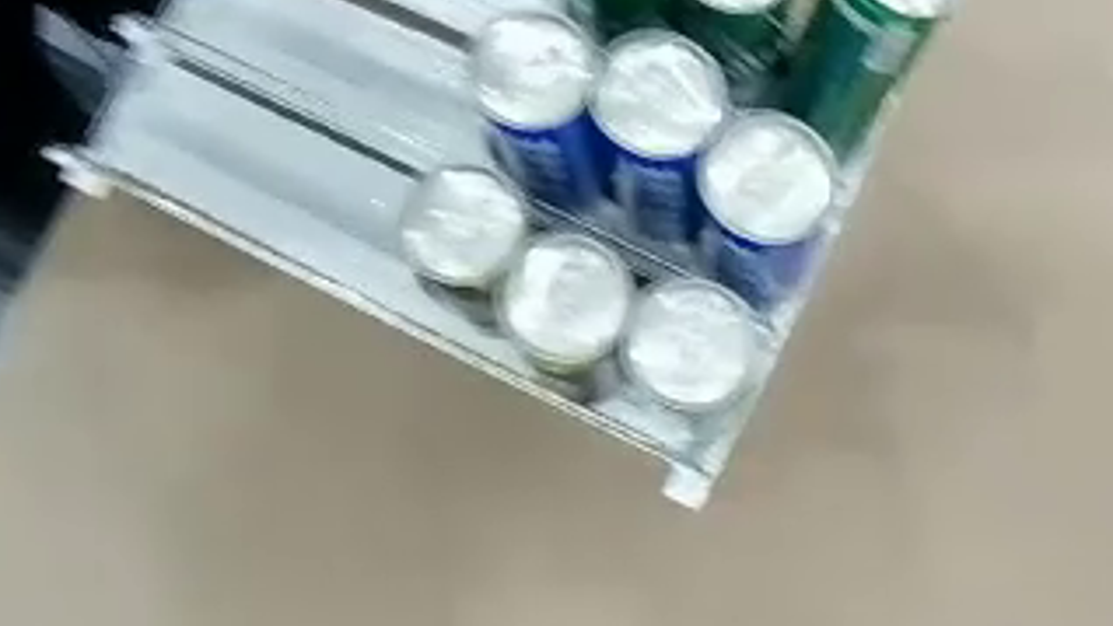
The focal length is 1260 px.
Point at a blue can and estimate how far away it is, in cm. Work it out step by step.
Position in the image: (533, 68)
Endpoints: (479, 111), (584, 114)
Apparent span = √((584 - 479)² + (114 - 111)²) = 105 px
Actual span ≈ 4.2 cm
Distance from the camera = focal length × actual span / apparent span = 1260 × 4.2 / 105 = 50.4 cm
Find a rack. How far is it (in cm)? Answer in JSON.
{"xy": [278, 106], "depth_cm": 64.8}
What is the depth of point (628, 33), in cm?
54.3
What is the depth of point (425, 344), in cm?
62.7
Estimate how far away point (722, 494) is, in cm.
60.2
